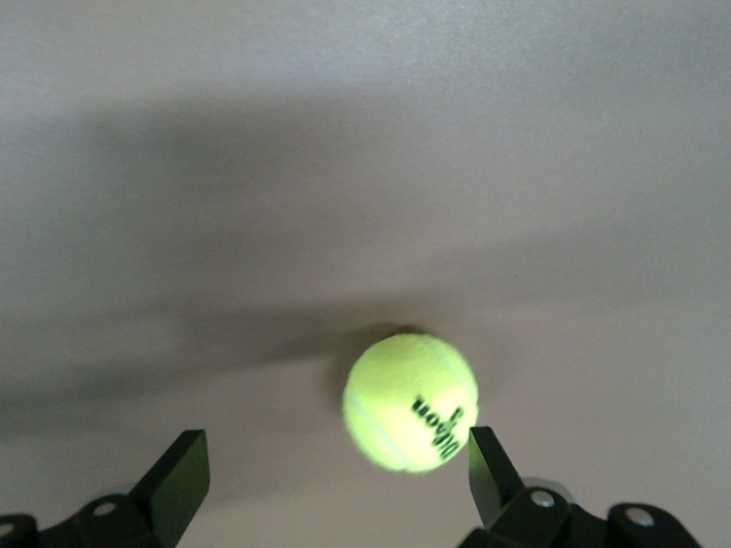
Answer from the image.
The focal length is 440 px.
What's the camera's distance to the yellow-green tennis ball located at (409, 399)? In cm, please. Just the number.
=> 20
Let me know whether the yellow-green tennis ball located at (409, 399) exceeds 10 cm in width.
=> no
